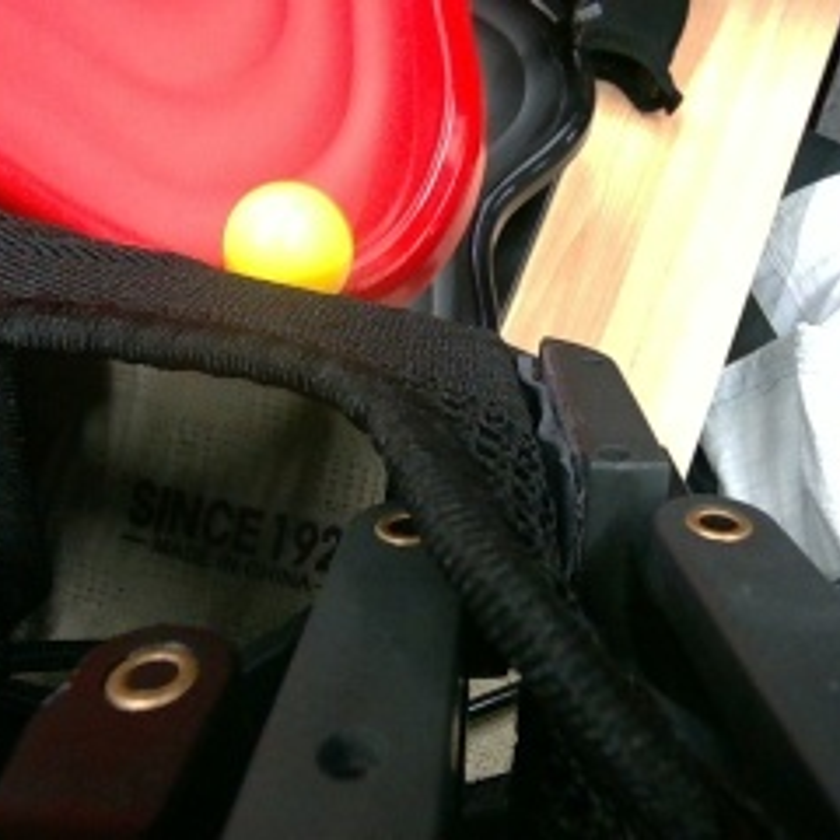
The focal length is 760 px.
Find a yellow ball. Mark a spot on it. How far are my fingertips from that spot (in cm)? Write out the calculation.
Where the fingertips would meet: at (533, 433), depth ≈ 11.2 cm
Yellow ball: at (288, 232), depth ≈ 17.2 cm
Ahead = object depth - fingertip depth = 17.2 - 11.2 = 6.0 cm
Right of the fingertips ≈ -5.0 cm
Down from the fingertips ≈ -4.4 cm
Distance = √(ahead² + right² + down²) = √(6.0² + (-5.0)² + (-4.4)²) = 9.0 cm
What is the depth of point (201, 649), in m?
0.066
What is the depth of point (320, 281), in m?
0.179
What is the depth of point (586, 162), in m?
0.548
